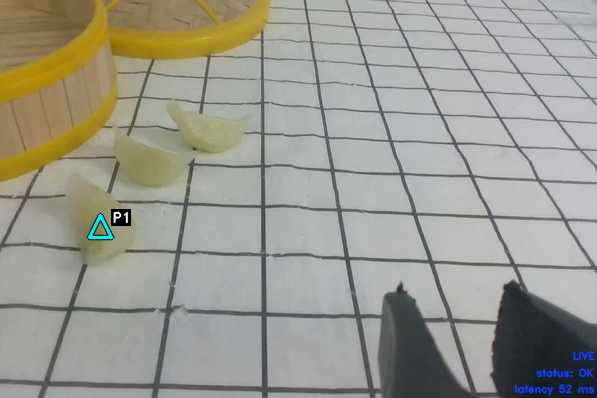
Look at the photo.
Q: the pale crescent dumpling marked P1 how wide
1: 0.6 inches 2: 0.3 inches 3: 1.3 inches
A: 3
